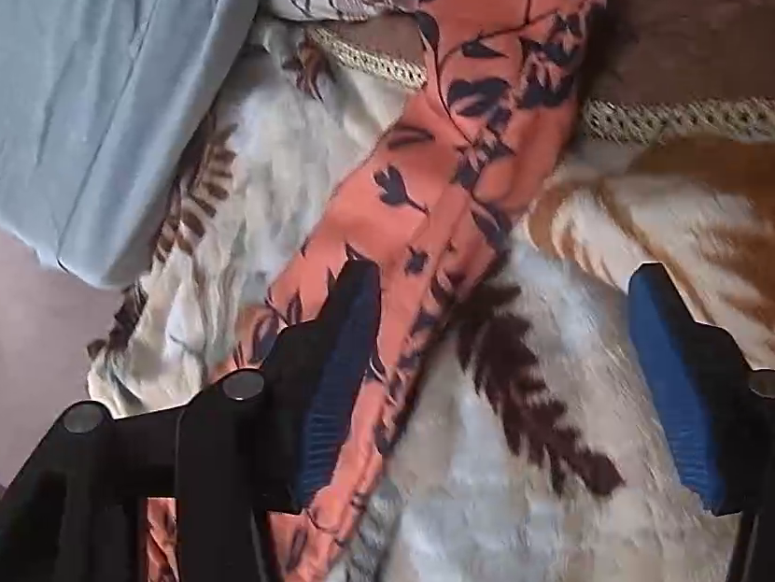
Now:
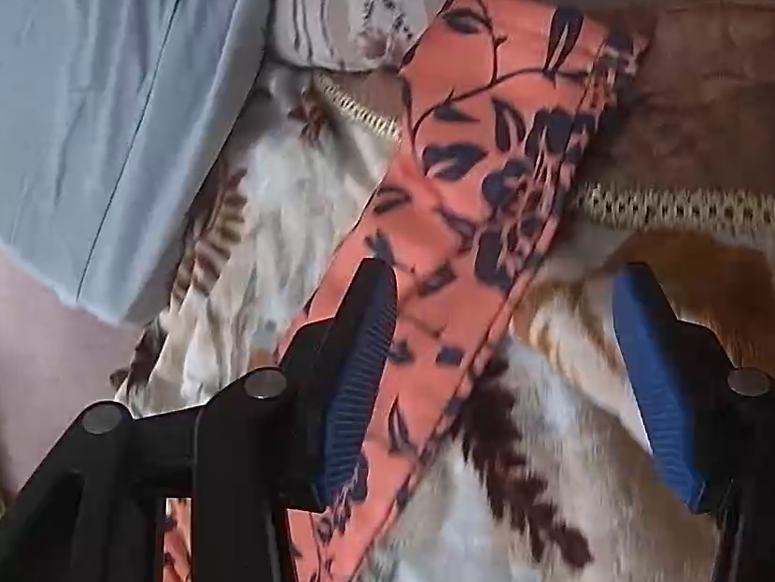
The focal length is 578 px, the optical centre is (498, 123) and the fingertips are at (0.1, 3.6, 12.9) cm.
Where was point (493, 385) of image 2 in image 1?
[505, 312]
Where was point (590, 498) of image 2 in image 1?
[616, 415]
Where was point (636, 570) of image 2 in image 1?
[672, 485]
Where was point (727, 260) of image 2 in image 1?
[748, 152]
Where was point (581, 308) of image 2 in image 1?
[606, 202]
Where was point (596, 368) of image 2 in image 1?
[628, 257]
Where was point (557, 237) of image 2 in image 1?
[570, 151]
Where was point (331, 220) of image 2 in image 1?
[326, 167]
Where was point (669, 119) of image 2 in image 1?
[678, 37]
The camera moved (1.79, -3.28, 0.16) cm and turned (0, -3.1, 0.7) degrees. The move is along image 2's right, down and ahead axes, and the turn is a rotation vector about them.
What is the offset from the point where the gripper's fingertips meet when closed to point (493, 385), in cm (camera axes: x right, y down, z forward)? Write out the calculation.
Same point in image 1: (505, 312)
Lens distortion: too large to triangulate
Depth ≈ 22.2 cm
Right of the camera ≈ -0.2 cm
Down from the camera ≈ 10.8 cm
Offset = (right, down, depth) - fingertips = (-0.2, 10.8, 22.2) - (0.1, 3.6, 12.9) = (-0.3, 7.2, 9.3) cm
Between the fingers? no
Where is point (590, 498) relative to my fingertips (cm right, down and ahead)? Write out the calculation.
Same point in image 1: (616, 415)
Lens distortion: too large to triangulate
Depth ≈ 17.1 cm
Right of the camera ≈ 3.3 cm
Down from the camera ≈ 13.2 cm
Offset = (right, down, depth) - fingertips = (3.3, 13.2, 17.1) - (0.1, 3.6, 12.9) = (3.2, 9.6, 4.2) cm
Between the fingers? no
